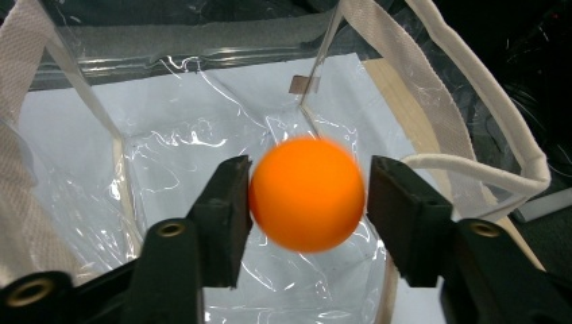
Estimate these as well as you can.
The loose strap at (474,162) appears at a camera distance of 4.9 inches.
From the viewpoint of this photo, point (150,188) is 11.4 inches away.
The loose strap at (474,162) and point (89,122) are 13.6 inches apart.
Measured from the camera, point (89,122) is 12.2 inches away.
The segment joining point (113,299) and point (312,107) has a length of 13.4 inches.
Point (150,188) lies at a distance from point (239,87) of about 6.4 inches.
Of point (208,215) and point (545,105), the camera is closer to point (208,215).
